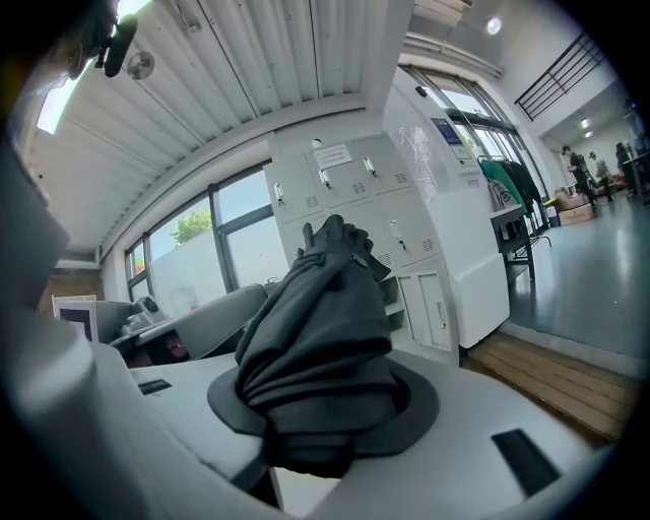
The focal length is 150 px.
**Question:** Let me know the depth of the spot at column 371, row 124. (in cm)
**Answer:** 133

**Question:** What depth would a depth sensor at the camera report for the spot at column 424, row 152 (cm)?
**Answer:** 126

**Question:** From this vantage point, how far off is the spot at column 431, row 165 (cm)?
**Answer:** 124

